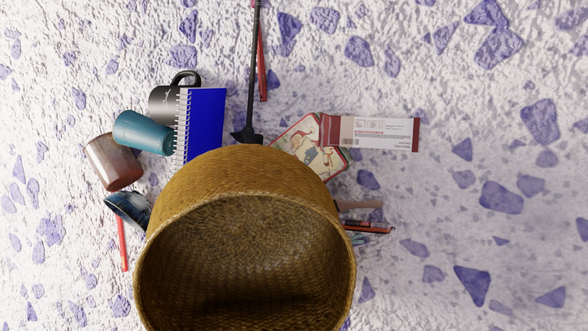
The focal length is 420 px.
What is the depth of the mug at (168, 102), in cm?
82.8
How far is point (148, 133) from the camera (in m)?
0.840
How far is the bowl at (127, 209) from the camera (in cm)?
92.6
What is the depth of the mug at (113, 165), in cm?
93.6
